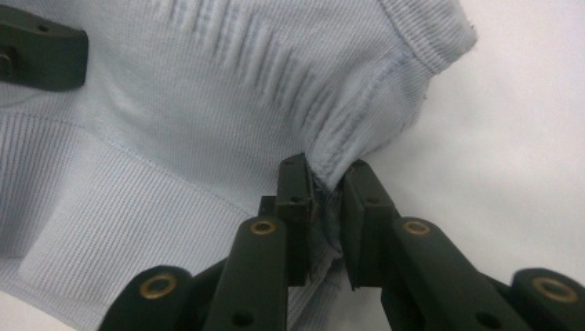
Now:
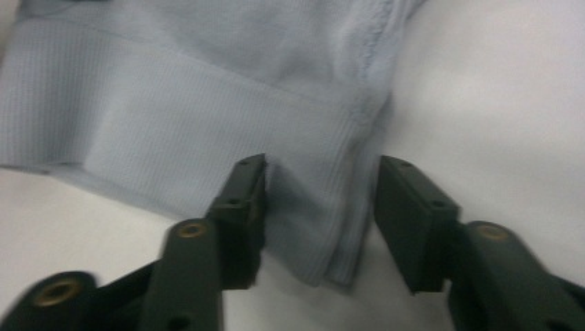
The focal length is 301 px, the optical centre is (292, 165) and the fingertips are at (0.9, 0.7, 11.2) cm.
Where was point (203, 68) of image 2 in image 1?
[143, 139]
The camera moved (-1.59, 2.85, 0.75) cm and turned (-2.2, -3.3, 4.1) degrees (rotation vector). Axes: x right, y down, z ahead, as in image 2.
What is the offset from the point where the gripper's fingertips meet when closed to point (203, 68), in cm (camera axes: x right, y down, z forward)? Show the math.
Same point in image 1: (143, 139)
Lens distortion: small
Corrected for the turn = (143, 139) rotated by (2.2, 3.3, -4.1) degrees = (162, 138)
Parallax in y = 138 − 68 = 70 px
Pixels from centre = 138 − 165 = -27 px
Depth = (focal length × move down − pixels from centre × move ahead) / parallax = (301 × 2.85 − (-27) × 0.75) / 70 = (857.85 − (-20.25)) / 70 = 878.1 / 70 = 12.5 cm
Right of the camera = (x − centre x) × depth / focal length = (203 − 292) × 12.5 / 301 = -3.7 cm
Down from the camera = (y − centre y) × depth / focal length = (68 − 165) × 12.5 / 301 = -4.0 cm
From the fingertips = (right, down, depth) − fingertips = (-3.7, -4.0, 12.5) − (0.9, 0.7, 11.2) = (-4.6, -4.7, 1.3) cm
Is that point where the fingertips would close? no
